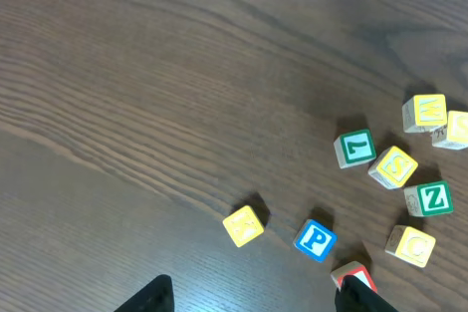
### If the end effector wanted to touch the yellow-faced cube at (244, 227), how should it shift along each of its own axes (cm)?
left: 0.7 cm, down: 10.6 cm, forward: 18.8 cm

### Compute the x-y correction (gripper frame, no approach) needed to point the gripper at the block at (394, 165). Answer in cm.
right: 13.7 cm, down: 5.2 cm

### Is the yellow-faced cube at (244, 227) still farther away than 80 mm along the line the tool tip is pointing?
yep

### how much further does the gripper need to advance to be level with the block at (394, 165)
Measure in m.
0.213 m

